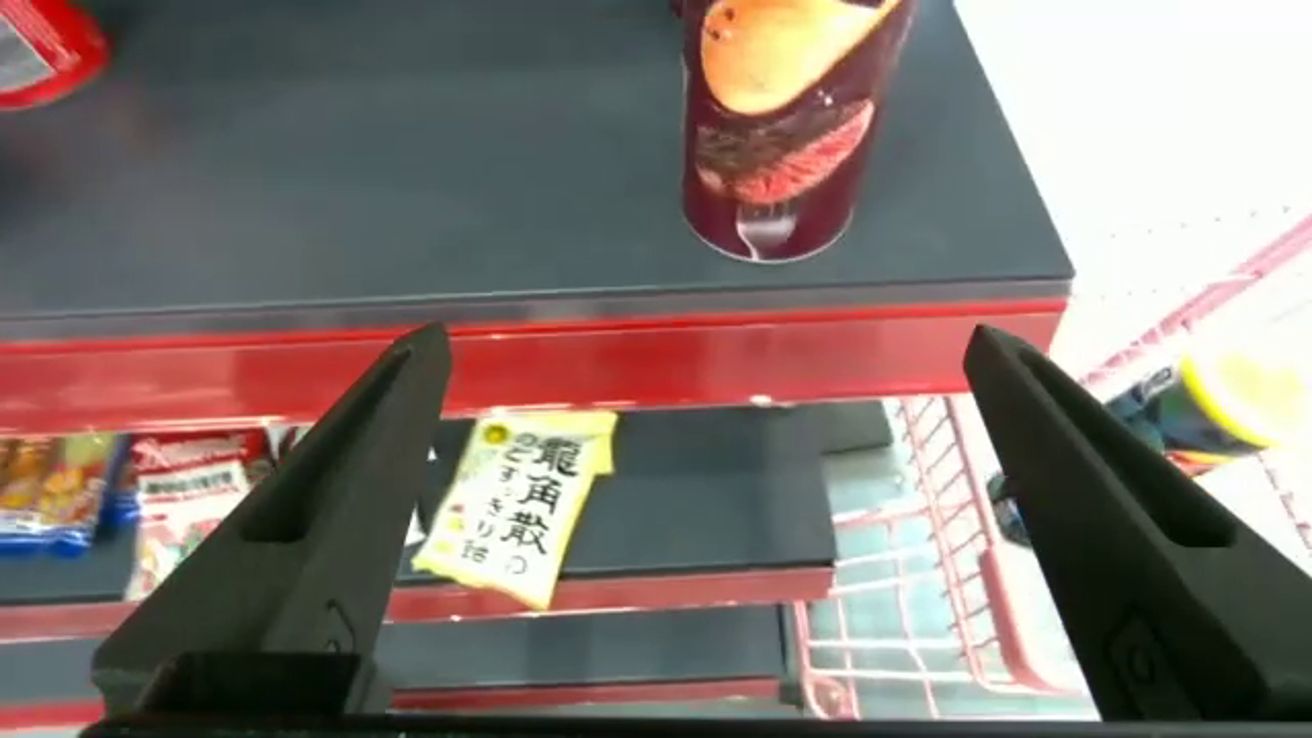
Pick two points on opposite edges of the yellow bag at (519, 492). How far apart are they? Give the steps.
Actual size ≈ 12.5 cm
Edges: (459, 465), (576, 519)
Apparent size = √((576 - 459)² + (519 - 465)²) = 129 px
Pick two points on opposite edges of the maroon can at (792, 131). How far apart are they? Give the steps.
Actual size ≈ 5.8 cm
Edges: (685, 131), (874, 131)
Apparent size = 874 - 685 = 189 px
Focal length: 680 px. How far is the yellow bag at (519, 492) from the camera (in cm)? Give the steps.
Distance from the camera = focal length × actual size / apparent size = 680 × 12.5 / 129 = 65.9 cm
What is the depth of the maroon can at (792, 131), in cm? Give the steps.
Distance from the camera = focal length × actual size / apparent size = 680 × 5.8 / 189 = 20.9 cm
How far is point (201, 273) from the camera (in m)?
0.256
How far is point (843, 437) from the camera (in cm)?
119.0
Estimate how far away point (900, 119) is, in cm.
28.4
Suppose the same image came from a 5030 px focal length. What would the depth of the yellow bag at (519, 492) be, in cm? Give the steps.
Distance from the camera = focal length × actual size / apparent size = 5030 × 12.5 / 129 = 487.4 cm
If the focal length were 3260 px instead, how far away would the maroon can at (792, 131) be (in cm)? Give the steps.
Distance from the camera = focal length × actual size / apparent size = 3260 × 5.8 / 189 = 100.0 cm
